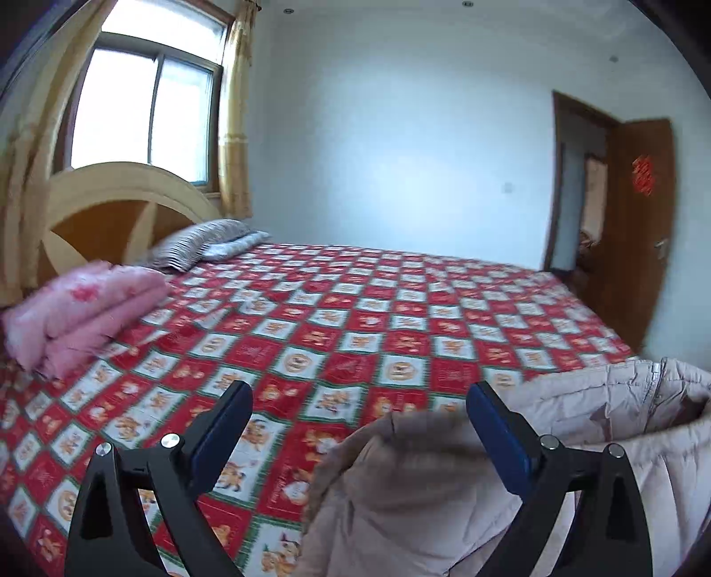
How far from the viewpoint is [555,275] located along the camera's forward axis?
3.373 meters

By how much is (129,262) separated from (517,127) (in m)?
2.774

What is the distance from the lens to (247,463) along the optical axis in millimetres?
285

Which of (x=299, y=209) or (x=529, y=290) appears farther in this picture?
(x=299, y=209)

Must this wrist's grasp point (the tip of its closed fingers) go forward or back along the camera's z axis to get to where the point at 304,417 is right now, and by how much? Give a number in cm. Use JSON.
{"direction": "forward", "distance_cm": 24.5}

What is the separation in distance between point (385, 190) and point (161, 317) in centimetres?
189.3

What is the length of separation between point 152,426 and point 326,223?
7.003 feet

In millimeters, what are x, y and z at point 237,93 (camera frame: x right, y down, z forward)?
(-814, -1434, 1291)

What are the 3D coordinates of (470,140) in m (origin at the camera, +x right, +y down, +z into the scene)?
(0.892, -1.312, 1.754)

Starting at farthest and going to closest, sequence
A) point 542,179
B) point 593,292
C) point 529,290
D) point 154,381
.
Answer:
point 593,292 → point 542,179 → point 529,290 → point 154,381

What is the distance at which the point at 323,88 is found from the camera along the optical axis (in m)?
1.756

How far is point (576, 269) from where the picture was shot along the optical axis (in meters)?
3.345

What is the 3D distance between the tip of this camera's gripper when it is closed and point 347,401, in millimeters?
303

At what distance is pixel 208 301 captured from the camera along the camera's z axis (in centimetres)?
71.2

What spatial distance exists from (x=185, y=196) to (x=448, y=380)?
157.2 cm

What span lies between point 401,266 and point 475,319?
0.501 meters

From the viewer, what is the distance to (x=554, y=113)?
4.690ft

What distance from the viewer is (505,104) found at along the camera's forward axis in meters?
1.537

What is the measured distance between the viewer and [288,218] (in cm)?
228.0

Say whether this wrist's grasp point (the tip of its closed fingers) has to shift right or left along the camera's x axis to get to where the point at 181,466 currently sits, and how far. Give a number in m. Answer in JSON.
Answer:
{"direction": "left", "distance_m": 0.051}

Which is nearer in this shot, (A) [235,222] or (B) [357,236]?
(A) [235,222]

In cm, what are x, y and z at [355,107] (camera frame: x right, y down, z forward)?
(-2.4, -161.8, 179.9)

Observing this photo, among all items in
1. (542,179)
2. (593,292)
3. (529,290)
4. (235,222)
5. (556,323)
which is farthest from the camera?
(593,292)

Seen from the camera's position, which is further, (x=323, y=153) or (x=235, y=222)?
(x=323, y=153)

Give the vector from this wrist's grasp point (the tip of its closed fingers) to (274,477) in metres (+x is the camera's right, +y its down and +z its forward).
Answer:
(-0.102, 0.174, 0.143)

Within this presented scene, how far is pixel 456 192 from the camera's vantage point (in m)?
1.952

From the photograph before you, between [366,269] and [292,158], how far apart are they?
1.625 metres
